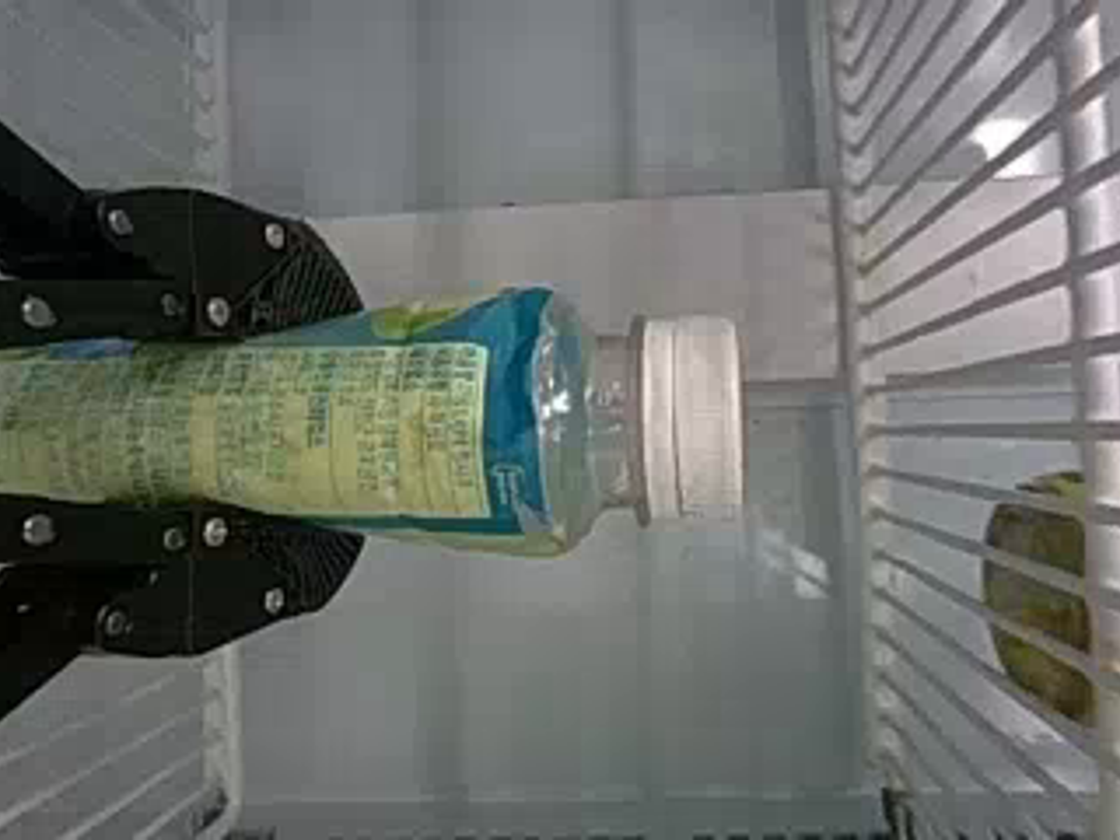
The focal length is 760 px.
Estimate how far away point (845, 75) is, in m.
0.325
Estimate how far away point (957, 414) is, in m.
0.337
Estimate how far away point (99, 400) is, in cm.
14.4
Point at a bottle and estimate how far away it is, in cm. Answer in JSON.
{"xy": [453, 425], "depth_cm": 13.2}
